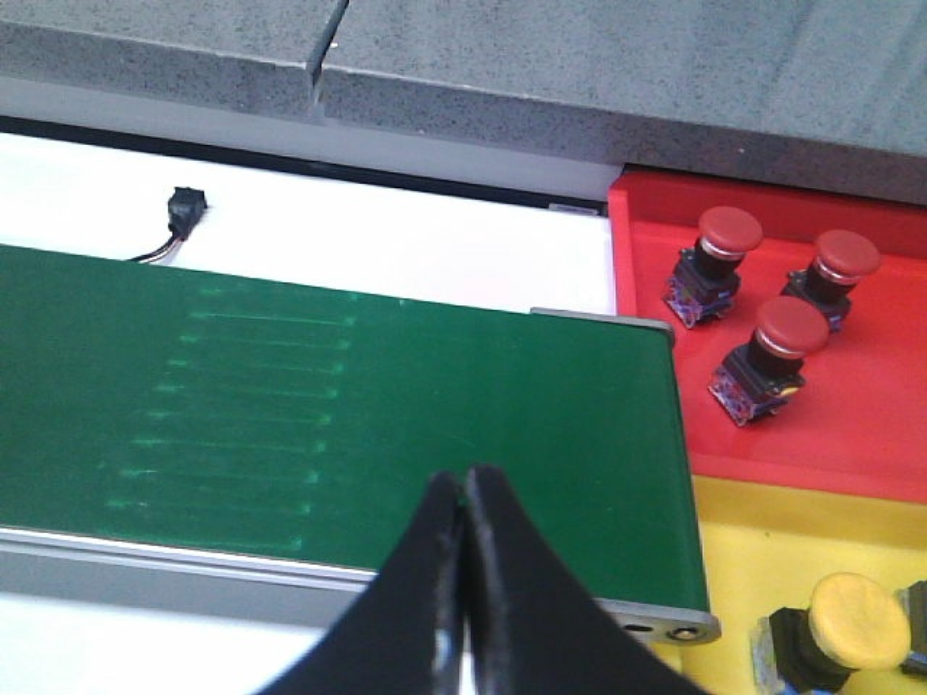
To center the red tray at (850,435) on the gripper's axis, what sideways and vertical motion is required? Right by 22.8 cm and down by 13.8 cm
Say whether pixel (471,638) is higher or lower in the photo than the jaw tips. Lower
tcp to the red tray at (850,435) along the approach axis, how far Approximately 28.4 cm
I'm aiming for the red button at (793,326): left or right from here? Right
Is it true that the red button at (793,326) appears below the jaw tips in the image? No
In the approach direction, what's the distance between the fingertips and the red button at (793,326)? Approximately 25.8 cm
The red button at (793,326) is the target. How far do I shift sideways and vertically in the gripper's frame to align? Right by 17.1 cm and down by 6.0 cm
